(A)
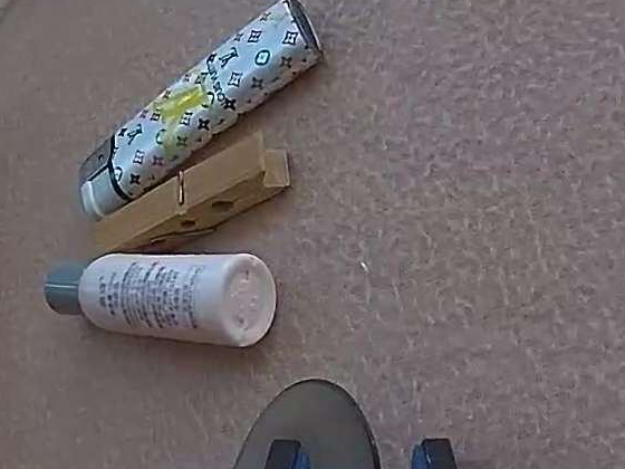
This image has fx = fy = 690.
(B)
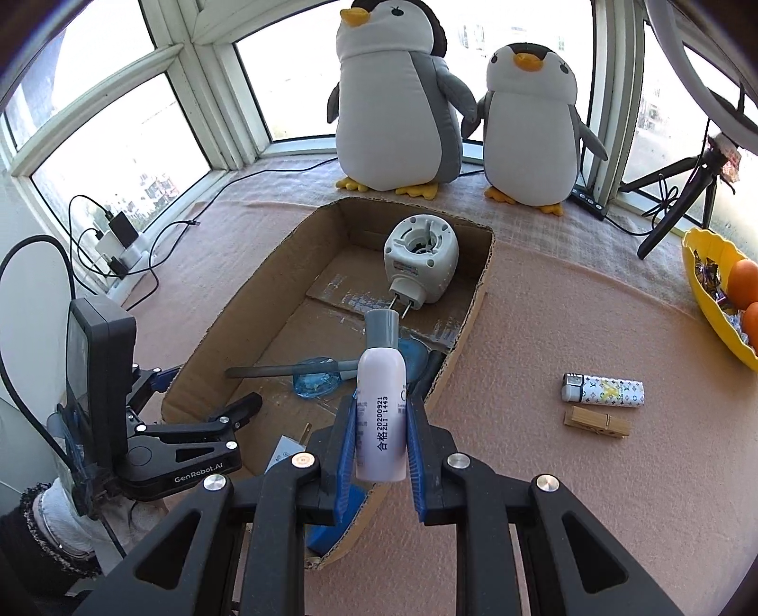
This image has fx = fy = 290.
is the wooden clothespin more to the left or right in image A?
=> Left
